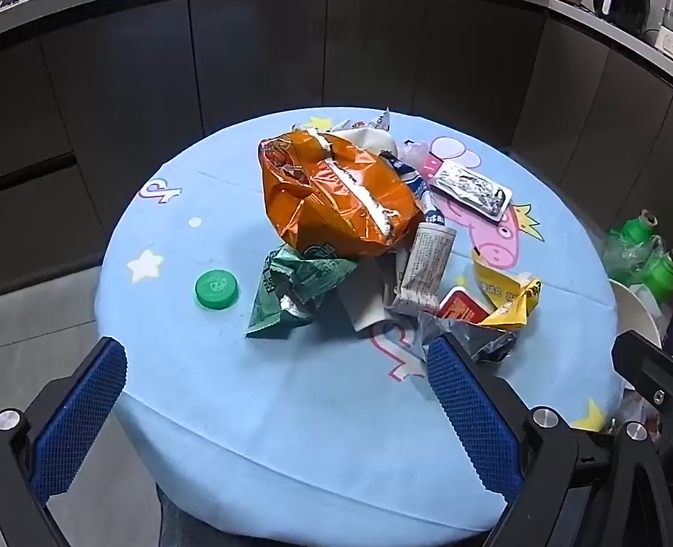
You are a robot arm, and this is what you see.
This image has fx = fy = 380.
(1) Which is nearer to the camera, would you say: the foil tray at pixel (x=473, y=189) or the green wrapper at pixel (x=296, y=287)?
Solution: green wrapper
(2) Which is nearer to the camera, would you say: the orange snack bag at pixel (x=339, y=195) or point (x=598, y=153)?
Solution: orange snack bag at pixel (x=339, y=195)
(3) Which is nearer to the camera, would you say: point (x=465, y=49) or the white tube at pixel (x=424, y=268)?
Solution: white tube at pixel (x=424, y=268)
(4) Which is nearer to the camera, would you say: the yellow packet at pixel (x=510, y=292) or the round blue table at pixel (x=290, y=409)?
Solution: round blue table
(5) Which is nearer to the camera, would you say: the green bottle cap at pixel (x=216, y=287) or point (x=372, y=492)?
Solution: point (x=372, y=492)
